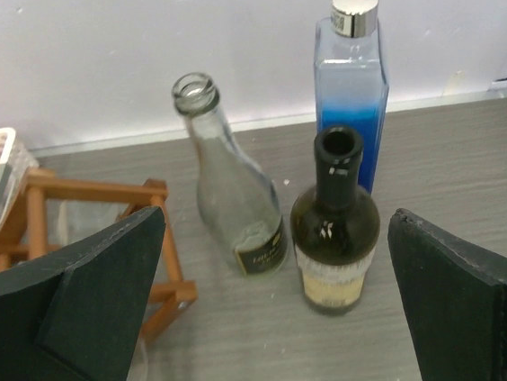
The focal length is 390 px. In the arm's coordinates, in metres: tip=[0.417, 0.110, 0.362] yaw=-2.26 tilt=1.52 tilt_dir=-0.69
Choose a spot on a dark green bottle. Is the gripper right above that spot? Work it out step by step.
Dark green bottle: pixel (333, 214)
Going straight down, the gripper lands at: (313, 374)
Offset right in the picture ≈ 0.030 m
Offset up in the picture ≈ 0.071 m
Picture right, in the arm's axes = (cos(yaw), sin(yaw)) = (cos(-2.26), sin(-2.26)) = (-0.636, -0.772)
Picture up, in the arm's axes = (-sin(yaw), cos(yaw)) = (0.772, -0.636)
Move = offset right · picture right + offset up · picture up = 0.030 · (-0.636, -0.772) + 0.071 · (0.772, -0.636) = (0.036, -0.068) m
Target = tip + move = (0.417, 0.110) + (0.036, -0.068) = (0.453, 0.042) m
Length of the move = √(0.036² + (-0.068)²) = 0.077 m
Lined up (within 0.02 m)? 0.077 ≥ 0.02, so no
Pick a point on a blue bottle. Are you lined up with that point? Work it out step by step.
Blue bottle: pixel (350, 69)
Going straight down, the gripper lands at: (313, 374)
Offset right in the picture ≈ 0.051 m
Offset up in the picture ≈ 0.163 m
Picture right, in the arm's axes = (cos(yaw), sin(yaw)) = (cos(-2.26), sin(-2.26)) = (-0.636, -0.772)
Picture up, in the arm's axes = (-sin(yaw), cos(yaw)) = (0.772, -0.636)
Move = offset right · picture right + offset up · picture up = 0.051 · (-0.636, -0.772) + 0.163 · (0.772, -0.636) = (0.093, -0.143) m
Target = tip + move = (0.417, 0.110) + (0.093, -0.143) = (0.510, -0.033) m
Length of the move = √(0.093² + (-0.143)²) = 0.171 m
Lined up (within 0.02 m)? 0.171 ≥ 0.02, so no
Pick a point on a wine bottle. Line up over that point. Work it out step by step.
Wine bottle: pixel (238, 205)
Going straight down, the gripper lands at: (313, 374)
Offset right in the picture ≈ -0.053 m
Offset up in the picture ≈ 0.112 m
Picture right, in the arm's axes = (cos(yaw), sin(yaw)) = (cos(-2.26), sin(-2.26)) = (-0.636, -0.772)
Picture up, in the arm's axes = (-sin(yaw), cos(yaw)) = (0.772, -0.636)
Move = offset right · picture right + offset up · picture up = -0.053 · (-0.636, -0.772) + 0.112 · (0.772, -0.636) = (0.120, -0.030) m
Target = tip + move = (0.417, 0.110) + (0.120, -0.030) = (0.537, 0.080) m
Length of the move = √(0.120² + (-0.030)²) = 0.124 m
Already lined up (within 0.02 m)? 0.124 ≥ 0.02, so no
